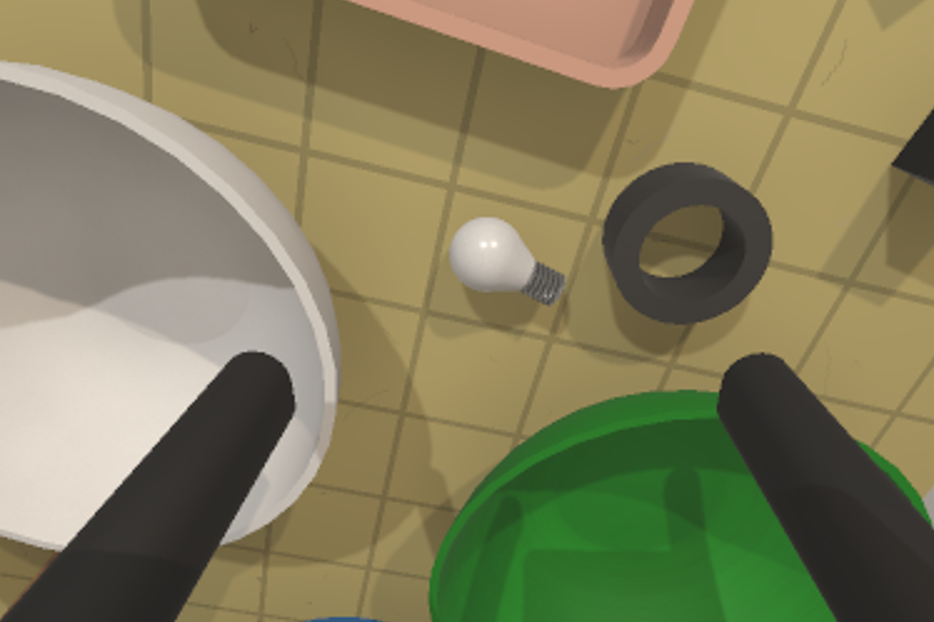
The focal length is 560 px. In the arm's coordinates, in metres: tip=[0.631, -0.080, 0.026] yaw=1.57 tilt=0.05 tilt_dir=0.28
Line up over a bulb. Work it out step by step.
Bulb: at (500, 261)
Spot straight below the gripper: (501, 270)
Gap right in the image ~ 0.000 m
Gap up in the image ~ 0.003 m
Image right, in the arm's axes = (cos(yaw), sin(yaw)) = (cos(1.57), sin(1.57)) = (0.001, 1.000)
Image up, in the arm's axes = (-sin(yaw), cos(yaw)) = (-1.000, 0.001)
Move = gap right * image right + gap up * image up = 0.000 * (0.001, 1.000) + 0.003 * (-1.000, 0.001) = (-0.003, 0.000) m
Target = tip + move = (0.631, -0.080) + (-0.003, 0.000) = (0.628, -0.080) m
Distance to move = sqrt((-0.003)**2 + 0.000**2) = 0.003 m
Lined up already (within 0.02 m)? 0.003 < 0.02, so yes
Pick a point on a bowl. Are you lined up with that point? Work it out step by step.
Bowl: at (13, 283)
Spot straight below the gripper: (501, 270)
Gap right in the image ~ -0.160 m
Gap up in the image ~ -0.008 m
Image right, in the arm's axes = (cos(yaw), sin(yaw)) = (cos(1.57), sin(1.57)) = (0.001, 1.000)
Image up, in the arm's axes = (-sin(yaw), cos(yaw)) = (-1.000, 0.001)
Move = gap right * image right + gap up * image up = -0.160 * (0.001, 1.000) + (-0.008) * (-1.000, 0.001) = (0.008, -0.160) m
Target = tip + move = (0.631, -0.080) + (0.008, -0.160) = (0.639, -0.240) m
Distance to move = sqrt(0.008**2 + (-0.160)**2) = 0.160 m
Lined up (within 0.02 m)? 0.160 >= 0.02, so no
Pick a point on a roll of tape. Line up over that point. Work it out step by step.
Roll of tape: at (715, 273)
Spot straight below the gripper: (501, 270)
Gap right in the image ~ 0.070 m
Gap up in the image ~ -0.007 m
Image right, in the arm's axes = (cos(yaw), sin(yaw)) = (cos(1.57), sin(1.57)) = (0.001, 1.000)
Image up, in the arm's axes = (-sin(yaw), cos(yaw)) = (-1.000, 0.001)
Move = gap right * image right + gap up * image up = 0.070 * (0.001, 1.000) + (-0.007) * (-1.000, 0.001) = (0.007, 0.070) m
Target = tip + move = (0.631, -0.080) + (0.007, 0.070) = (0.638, -0.010) m
Distance to move = sqrt(0.007**2 + 0.070**2) = 0.070 m
Lined up already (within 0.02 m)? 0.070 >= 0.02, so no
